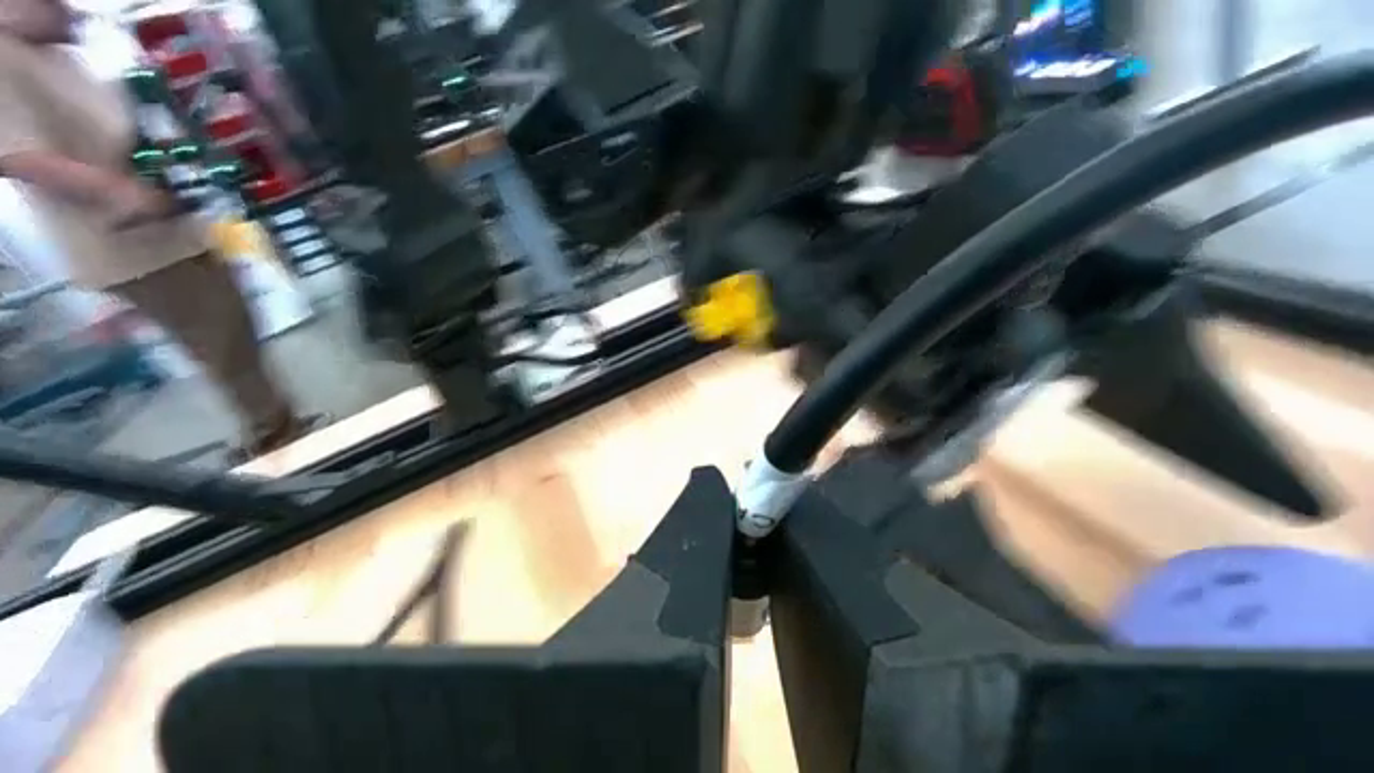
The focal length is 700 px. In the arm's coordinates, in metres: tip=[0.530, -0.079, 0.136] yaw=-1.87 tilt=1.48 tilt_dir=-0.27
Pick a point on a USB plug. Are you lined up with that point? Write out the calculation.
USB plug: pixel (756, 499)
Where the gripper would land, going straight down: below the image
Error right in the image ≈ 0.004 m
Error up in the image ≈ -0.019 m, after correcting for the viewing angle (in raw pixels, the point is above the landing spot)
Image right, in the arm's axes = (cos(yaw), sin(yaw)) = (cos(-1.87), sin(-1.87)) = (-0.295, -0.956)
Image up, in the arm's axes = (-sin(yaw), cos(yaw)) = (0.956, -0.295)
Move = error right × image right + error up × image up = 0.004 × (-0.295, -0.956) + (-0.019) × (0.956, -0.295) = (-0.019, 0.002) m
Goal = tip + move = (0.530, -0.079) + (-0.019, 0.002) = (0.511, -0.077) m
Distance to move = √((-0.019)² + 0.002²) = 0.019 m
Lined up (within 0.02 m)? 0.019 < 0.02, so yes
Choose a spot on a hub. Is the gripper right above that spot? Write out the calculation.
Hub: pixel (1244, 598)
Where the gripper would land, going straight down: below the image
Error right in the image ≈ 0.112 m
Error up in the image ≈ 0.055 m
Image right, in the arm's axes = (cos(yaw), sin(yaw)) = (cos(-1.87), sin(-1.87)) = (-0.295, -0.956)
Image up, in the arm's axes = (-sin(yaw), cos(yaw)) = (0.956, -0.295)
Move = error right × image right + error up × image up = 0.112 × (-0.295, -0.956) + 0.055 × (0.956, -0.295) = (0.020, -0.123) m
Goal = tip + move = (0.530, -0.079) + (0.020, -0.123) = (0.550, -0.202) m
Distance to move = √(0.020² + (-0.123)²) = 0.125 m
Lined up (within 0.02 m)? 0.125 ≥ 0.02, so no
